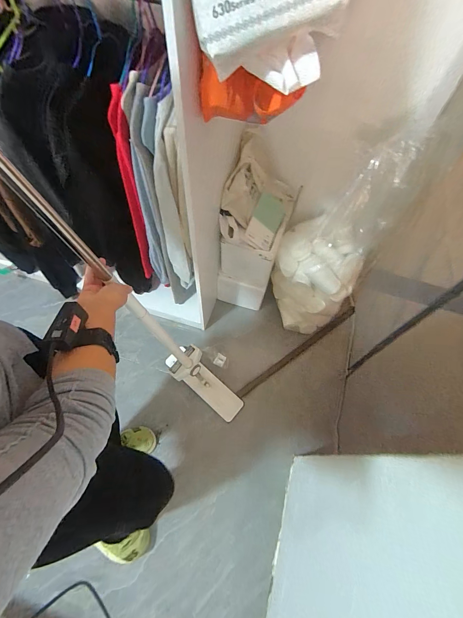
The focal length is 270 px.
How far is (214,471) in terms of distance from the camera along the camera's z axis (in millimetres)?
1068

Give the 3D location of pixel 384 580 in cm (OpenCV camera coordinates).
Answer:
(52.5, 93.1, 94.1)

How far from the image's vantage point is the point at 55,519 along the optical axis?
221mm

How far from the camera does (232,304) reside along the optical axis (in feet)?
4.762

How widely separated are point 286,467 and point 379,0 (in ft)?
5.058

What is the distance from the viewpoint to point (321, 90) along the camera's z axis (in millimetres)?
961

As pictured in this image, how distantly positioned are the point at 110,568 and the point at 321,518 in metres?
0.794

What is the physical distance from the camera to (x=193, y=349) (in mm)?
1017

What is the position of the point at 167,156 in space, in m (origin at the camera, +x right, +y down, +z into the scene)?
(-0.160, -0.380, 0.681)

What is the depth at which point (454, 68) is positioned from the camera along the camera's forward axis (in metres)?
0.712

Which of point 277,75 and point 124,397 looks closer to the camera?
point 277,75

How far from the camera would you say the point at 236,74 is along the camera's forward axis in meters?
0.463

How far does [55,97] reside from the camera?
680 millimetres

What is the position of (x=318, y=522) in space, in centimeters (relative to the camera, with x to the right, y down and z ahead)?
(35.1, 86.4, 110.7)

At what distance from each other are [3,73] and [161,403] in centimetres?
116.0

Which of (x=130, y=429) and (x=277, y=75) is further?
(x=130, y=429)

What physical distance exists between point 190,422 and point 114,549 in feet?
1.495

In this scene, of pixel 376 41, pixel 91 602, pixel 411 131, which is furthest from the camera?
pixel 91 602

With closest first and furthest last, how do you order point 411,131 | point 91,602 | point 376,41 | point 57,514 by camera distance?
point 57,514 < point 411,131 < point 376,41 < point 91,602

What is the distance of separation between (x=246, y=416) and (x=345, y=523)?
1.772ft

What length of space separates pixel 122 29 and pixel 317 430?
1.423 meters

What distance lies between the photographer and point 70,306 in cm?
36.9

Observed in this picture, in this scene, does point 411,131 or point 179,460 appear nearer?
point 411,131
